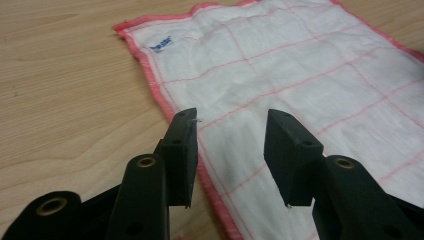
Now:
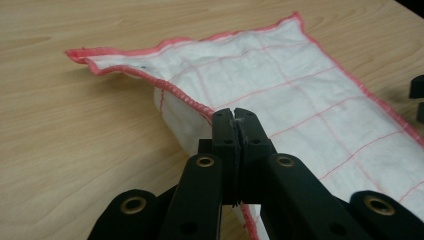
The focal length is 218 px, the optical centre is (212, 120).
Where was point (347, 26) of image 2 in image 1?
out of view
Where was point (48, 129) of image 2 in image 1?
[79, 86]
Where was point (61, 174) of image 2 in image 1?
[93, 121]
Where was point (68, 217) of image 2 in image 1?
[101, 155]
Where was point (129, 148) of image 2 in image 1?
[152, 100]
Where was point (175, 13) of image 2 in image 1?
out of view
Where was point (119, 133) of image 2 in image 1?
[142, 88]
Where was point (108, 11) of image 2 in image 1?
out of view
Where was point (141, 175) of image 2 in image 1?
[165, 122]
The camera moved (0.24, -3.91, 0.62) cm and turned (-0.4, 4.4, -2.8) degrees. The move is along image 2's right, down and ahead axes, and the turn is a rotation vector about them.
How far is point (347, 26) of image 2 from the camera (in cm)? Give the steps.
Match in image 1: out of view, so can't triangulate
Estimated depth ≈ 32.2 cm
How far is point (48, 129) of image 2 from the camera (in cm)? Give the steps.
Match in image 1: (79, 86)
Lens distortion: small
With the camera's turn undone = (79, 86) rotated by (0.4, -4.4, 2.8) degrees = (57, 75)
Disparity in y = 75 - 129 = -54 px
Pixels from centre = 75 - 120 = -45 px
Depth = (focal length × move down - pixels from centre × move ahead) / disparity = (218 × (-3.91) - (-45) × 0.62) / (-54) = (-852.38 - (-27.9)) / (-54) = -824.48 / (-54) = 15.3 cm
